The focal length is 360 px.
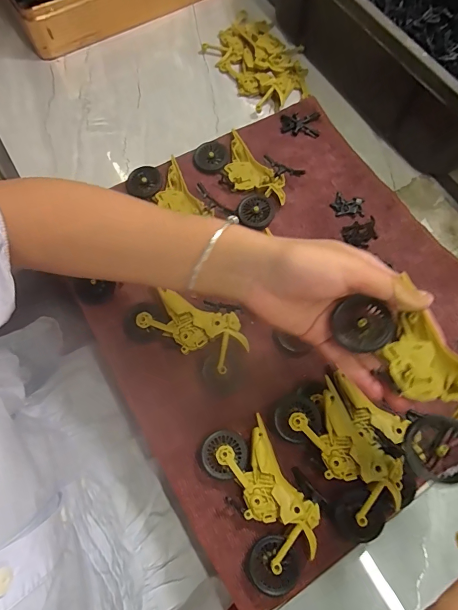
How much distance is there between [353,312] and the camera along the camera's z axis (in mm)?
236

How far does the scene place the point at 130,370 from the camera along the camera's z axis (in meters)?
0.323

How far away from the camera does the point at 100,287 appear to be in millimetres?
341

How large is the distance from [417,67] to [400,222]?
14.0cm

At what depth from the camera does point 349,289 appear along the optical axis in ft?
0.694

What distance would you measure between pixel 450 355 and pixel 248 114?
13.79 inches

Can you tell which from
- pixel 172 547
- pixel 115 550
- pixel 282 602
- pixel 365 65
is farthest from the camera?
pixel 365 65

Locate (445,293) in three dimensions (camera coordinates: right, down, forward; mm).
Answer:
(214, -12, 360)

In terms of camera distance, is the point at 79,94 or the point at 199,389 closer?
the point at 199,389

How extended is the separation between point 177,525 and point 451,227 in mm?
414

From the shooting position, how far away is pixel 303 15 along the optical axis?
429 mm

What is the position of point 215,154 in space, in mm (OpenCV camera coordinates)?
(-15, -162, 391)

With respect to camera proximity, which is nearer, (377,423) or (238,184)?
(377,423)

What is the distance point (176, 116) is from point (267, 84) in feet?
0.368

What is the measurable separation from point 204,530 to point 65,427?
0.164 meters

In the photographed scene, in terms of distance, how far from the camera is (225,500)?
0.289 meters

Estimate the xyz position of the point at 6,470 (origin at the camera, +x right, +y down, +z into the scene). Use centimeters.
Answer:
(-12.3, 9.2, 20.1)

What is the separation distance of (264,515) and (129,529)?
0.135 metres

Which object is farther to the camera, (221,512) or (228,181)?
(228,181)

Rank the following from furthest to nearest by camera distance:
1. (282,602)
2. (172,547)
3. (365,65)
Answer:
(365,65)
(172,547)
(282,602)

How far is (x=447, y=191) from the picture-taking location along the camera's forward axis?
1.322ft

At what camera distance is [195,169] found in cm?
39.4

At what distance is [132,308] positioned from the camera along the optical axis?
335 millimetres
